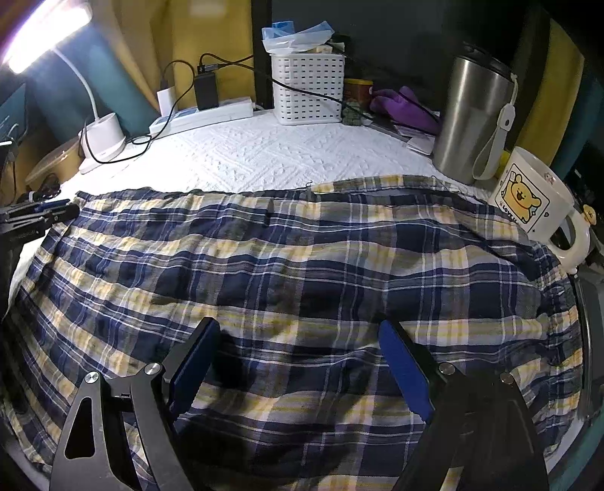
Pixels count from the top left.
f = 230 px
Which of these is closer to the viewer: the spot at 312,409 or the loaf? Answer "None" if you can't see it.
None
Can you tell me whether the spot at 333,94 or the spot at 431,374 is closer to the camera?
The spot at 431,374 is the nearer one.
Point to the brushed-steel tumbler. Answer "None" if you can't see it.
472,113
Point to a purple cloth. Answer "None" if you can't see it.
408,106
